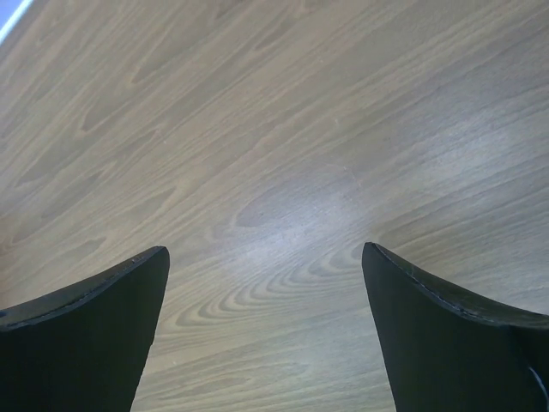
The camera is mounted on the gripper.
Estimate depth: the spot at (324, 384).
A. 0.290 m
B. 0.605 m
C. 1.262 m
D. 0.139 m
A. 0.290 m
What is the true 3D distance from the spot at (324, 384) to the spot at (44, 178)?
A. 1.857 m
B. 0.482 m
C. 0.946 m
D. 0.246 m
B. 0.482 m
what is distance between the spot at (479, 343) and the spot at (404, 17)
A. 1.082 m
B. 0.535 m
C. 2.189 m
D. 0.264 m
D. 0.264 m
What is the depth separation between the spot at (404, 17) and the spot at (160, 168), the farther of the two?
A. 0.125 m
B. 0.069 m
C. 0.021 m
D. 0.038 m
A. 0.125 m
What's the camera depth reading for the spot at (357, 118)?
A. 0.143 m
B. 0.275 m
B. 0.275 m
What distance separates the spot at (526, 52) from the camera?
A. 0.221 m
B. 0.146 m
A. 0.221 m
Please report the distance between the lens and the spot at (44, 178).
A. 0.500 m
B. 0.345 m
A. 0.500 m
